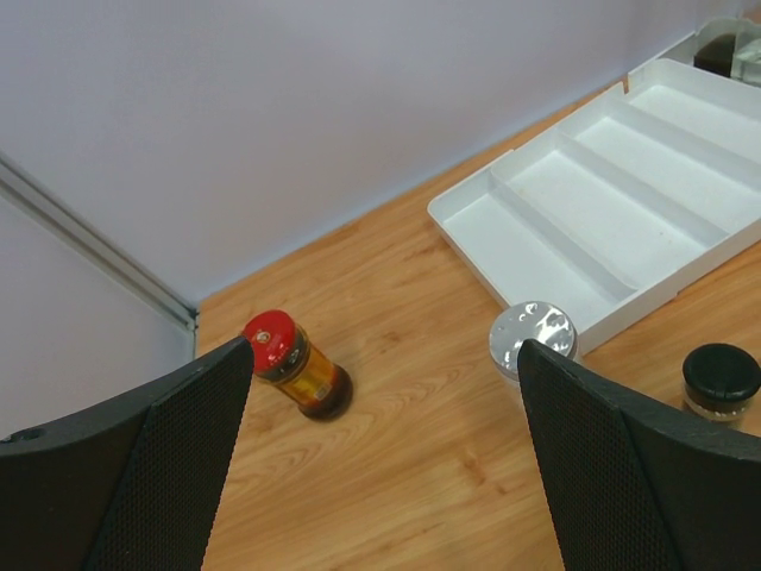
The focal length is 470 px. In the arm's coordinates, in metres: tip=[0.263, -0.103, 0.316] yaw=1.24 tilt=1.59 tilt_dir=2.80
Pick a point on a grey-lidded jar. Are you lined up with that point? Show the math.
Grey-lidded jar: at (542, 321)
Where the gripper would land, going straight down: (548, 555)
Error right in the image ~ 0.045 m
Error up in the image ~ 0.105 m
Image right, in the arm's axes = (cos(yaw), sin(yaw)) = (cos(1.24), sin(1.24)) = (0.325, 0.946)
Image up, in the arm's axes = (-sin(yaw), cos(yaw)) = (-0.946, 0.325)
Move = error right * image right + error up * image up = 0.045 * (0.325, 0.946) + 0.105 * (-0.946, 0.325) = (-0.085, 0.077) m
Goal = tip + move = (0.263, -0.103) + (-0.085, 0.077) = (0.178, -0.026) m
Distance to move = sqrt((-0.085)**2 + 0.077**2) = 0.115 m
Lined up (within 0.02 m)? 0.115 >= 0.02, so no
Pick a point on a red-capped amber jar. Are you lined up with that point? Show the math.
Red-capped amber jar: at (289, 363)
Where the gripper would land, going straight down: (548, 555)
Error right in the image ~ -0.182 m
Error up in the image ~ 0.151 m
Image right, in the arm's axes = (cos(yaw), sin(yaw)) = (cos(1.24), sin(1.24)) = (0.325, 0.946)
Image up, in the arm's axes = (-sin(yaw), cos(yaw)) = (-0.946, 0.325)
Move = error right * image right + error up * image up = -0.182 * (0.325, 0.946) + 0.151 * (-0.946, 0.325) = (-0.202, -0.123) m
Goal = tip + move = (0.263, -0.103) + (-0.202, -0.123) = (0.061, -0.226) m
Distance to move = sqrt((-0.202)**2 + (-0.123)**2) = 0.237 m
Lined up (within 0.02 m)? 0.237 >= 0.02, so no
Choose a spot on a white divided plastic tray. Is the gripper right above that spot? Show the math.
White divided plastic tray: at (592, 220)
Where the gripper would land, going straight down: (548, 555)
Error right in the image ~ 0.124 m
Error up in the image ~ 0.321 m
Image right, in the arm's axes = (cos(yaw), sin(yaw)) = (cos(1.24), sin(1.24)) = (0.325, 0.946)
Image up, in the arm's axes = (-sin(yaw), cos(yaw)) = (-0.946, 0.325)
Move = error right * image right + error up * image up = 0.124 * (0.325, 0.946) + 0.321 * (-0.946, 0.325) = (-0.263, 0.222) m
Goal = tip + move = (0.263, -0.103) + (-0.263, 0.222) = (0.000, 0.119) m
Distance to move = sqrt((-0.263)**2 + 0.222**2) = 0.344 m
Lined up (within 0.02 m)? 0.344 >= 0.02, so no
